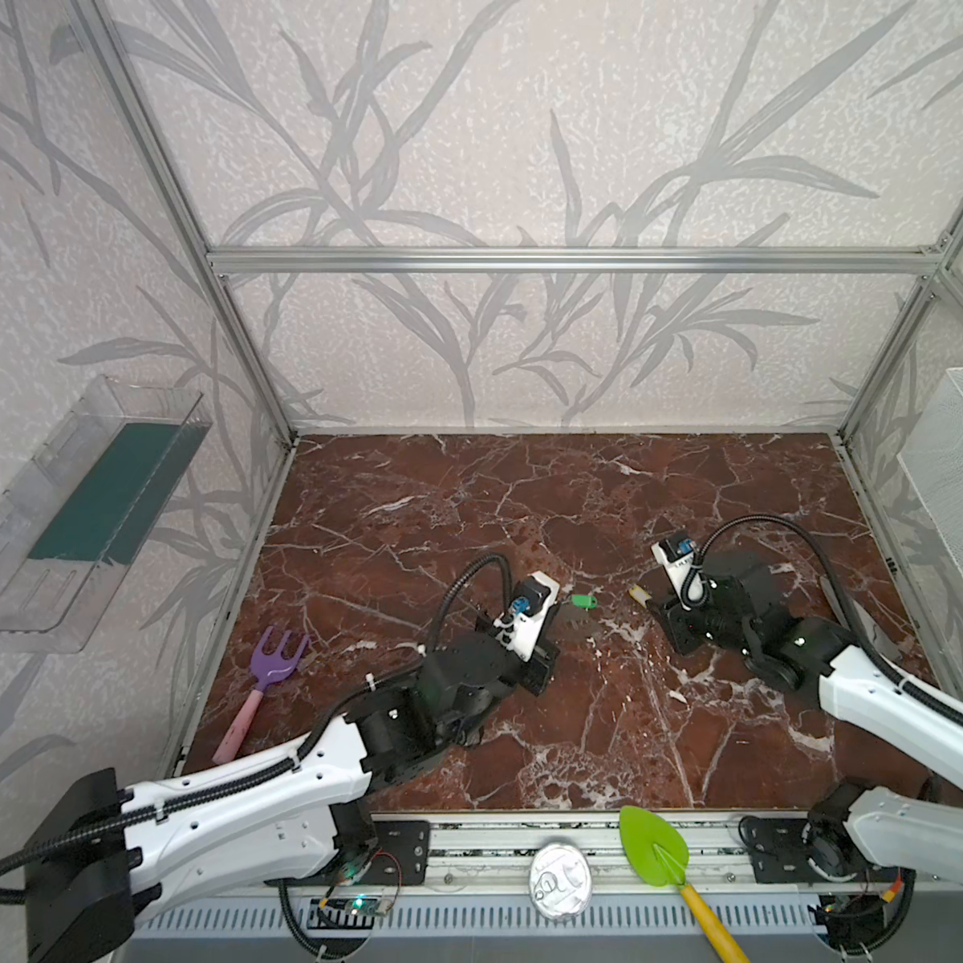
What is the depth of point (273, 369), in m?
1.15
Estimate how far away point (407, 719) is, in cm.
57.0
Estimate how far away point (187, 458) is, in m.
0.76
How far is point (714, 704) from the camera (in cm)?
88.1
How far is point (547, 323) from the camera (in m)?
1.09
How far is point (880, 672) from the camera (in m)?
0.54
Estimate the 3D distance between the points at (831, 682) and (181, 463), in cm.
78.7
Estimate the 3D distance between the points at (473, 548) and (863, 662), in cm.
65.9
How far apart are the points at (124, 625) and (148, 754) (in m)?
0.20
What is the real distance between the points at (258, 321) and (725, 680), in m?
1.00
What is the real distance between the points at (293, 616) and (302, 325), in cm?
52.0
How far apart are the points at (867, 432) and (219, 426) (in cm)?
126.6
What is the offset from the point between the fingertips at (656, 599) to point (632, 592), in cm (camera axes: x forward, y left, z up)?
15.9, 1.0, -2.0
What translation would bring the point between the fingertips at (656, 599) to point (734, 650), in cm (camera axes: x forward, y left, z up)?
-16.5, -5.7, -2.6
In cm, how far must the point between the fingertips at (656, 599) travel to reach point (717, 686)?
18.9
